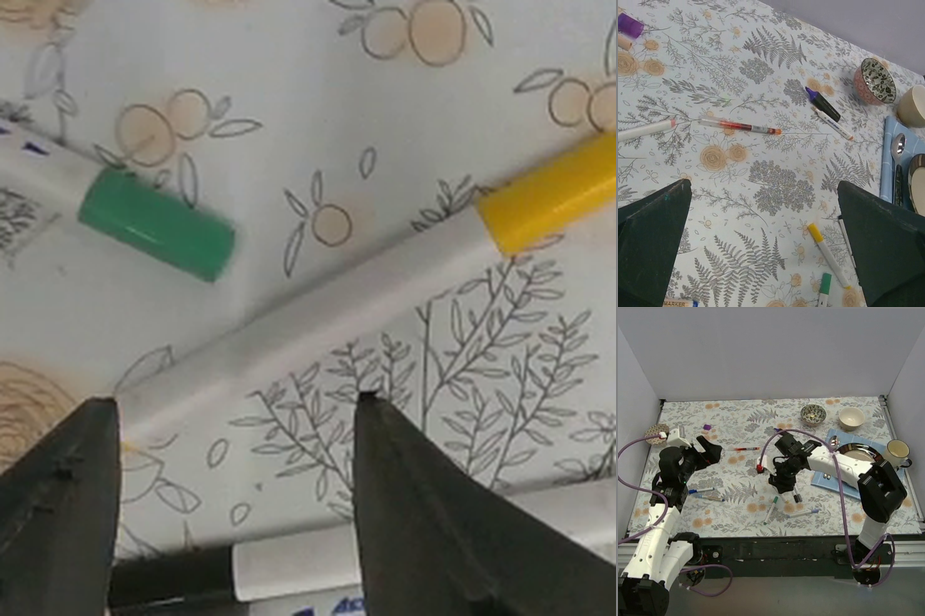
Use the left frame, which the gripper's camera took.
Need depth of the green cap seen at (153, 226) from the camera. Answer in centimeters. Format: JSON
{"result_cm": 19.4}
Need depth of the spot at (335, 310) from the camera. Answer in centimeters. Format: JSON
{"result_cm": 20.0}
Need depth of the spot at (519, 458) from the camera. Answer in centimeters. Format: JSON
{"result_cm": 21.4}
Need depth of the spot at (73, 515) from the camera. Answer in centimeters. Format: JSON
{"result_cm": 10.7}
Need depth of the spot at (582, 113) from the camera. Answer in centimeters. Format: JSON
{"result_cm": 19.2}
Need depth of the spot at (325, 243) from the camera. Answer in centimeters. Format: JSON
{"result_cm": 20.2}
